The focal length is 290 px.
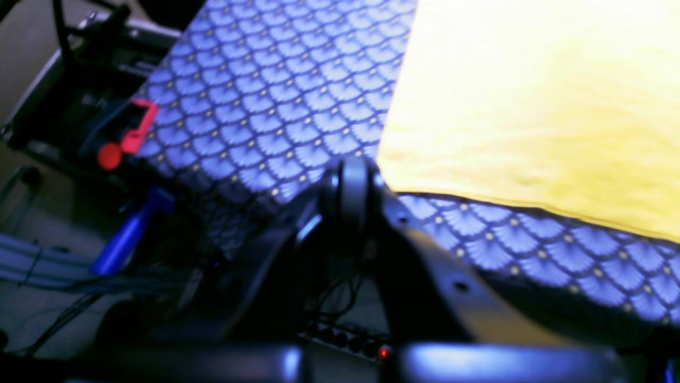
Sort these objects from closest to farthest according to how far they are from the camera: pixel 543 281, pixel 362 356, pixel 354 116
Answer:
pixel 543 281, pixel 354 116, pixel 362 356

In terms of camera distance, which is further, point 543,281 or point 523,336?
point 543,281

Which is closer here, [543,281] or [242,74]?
[543,281]

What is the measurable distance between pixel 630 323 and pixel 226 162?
0.35 meters

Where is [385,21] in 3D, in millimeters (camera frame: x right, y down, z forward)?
(46, -197, 328)

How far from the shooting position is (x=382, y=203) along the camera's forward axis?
96 millimetres

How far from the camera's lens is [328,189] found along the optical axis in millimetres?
102

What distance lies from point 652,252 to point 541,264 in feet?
0.30

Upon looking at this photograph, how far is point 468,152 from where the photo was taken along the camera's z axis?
0.26m

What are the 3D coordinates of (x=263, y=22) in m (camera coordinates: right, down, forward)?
(-0.097, -0.202, 0.338)

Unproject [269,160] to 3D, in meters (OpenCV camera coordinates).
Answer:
(-0.070, -0.031, 0.263)

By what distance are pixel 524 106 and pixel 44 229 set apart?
141.7 cm

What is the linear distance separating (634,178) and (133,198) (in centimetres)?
47.9

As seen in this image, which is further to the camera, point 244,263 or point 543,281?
point 543,281

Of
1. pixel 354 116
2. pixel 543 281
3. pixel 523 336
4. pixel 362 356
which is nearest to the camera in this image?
pixel 523 336

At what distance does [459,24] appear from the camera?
0.32 m

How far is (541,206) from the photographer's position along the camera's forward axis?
0.779 feet

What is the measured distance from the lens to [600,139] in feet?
0.86

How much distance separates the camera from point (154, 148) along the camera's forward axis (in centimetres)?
27.5

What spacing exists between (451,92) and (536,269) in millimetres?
178

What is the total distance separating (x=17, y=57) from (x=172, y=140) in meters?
1.56

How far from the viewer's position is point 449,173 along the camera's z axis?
251 millimetres

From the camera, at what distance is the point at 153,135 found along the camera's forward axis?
0.28 metres
